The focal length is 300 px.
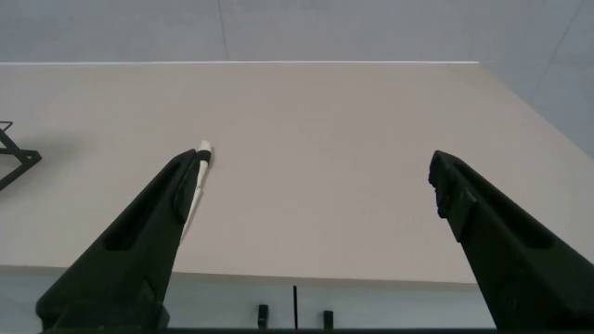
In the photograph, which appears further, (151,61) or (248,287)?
(151,61)

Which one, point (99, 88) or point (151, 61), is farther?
point (151, 61)

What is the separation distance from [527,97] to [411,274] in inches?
30.21

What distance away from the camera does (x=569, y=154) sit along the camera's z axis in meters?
0.43

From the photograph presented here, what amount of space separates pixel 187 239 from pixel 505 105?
1.820ft

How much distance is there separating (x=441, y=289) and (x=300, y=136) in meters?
0.27

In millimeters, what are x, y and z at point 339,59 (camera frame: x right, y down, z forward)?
(108, -264, 752)

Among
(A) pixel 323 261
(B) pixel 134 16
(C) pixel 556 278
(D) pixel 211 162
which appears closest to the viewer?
(C) pixel 556 278

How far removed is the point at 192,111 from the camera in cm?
50.7

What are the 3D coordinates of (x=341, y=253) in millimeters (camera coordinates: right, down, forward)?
(48, 93, 321)

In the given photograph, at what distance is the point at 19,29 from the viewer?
747mm

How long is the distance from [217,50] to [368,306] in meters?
0.66

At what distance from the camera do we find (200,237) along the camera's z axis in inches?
13.17

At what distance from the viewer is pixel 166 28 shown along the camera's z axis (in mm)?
728

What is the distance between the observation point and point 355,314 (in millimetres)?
372

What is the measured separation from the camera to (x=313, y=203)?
0.37 m

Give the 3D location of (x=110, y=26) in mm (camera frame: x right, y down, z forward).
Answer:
(-449, -340, 732)

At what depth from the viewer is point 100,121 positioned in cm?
49.8

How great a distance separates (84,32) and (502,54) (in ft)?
3.37

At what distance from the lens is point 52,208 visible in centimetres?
36.8

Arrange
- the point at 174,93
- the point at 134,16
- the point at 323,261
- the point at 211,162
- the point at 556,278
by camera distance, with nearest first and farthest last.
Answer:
the point at 556,278, the point at 323,261, the point at 211,162, the point at 174,93, the point at 134,16

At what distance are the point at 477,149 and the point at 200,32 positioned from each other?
0.65 meters

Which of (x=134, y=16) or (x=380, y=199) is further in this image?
(x=134, y=16)
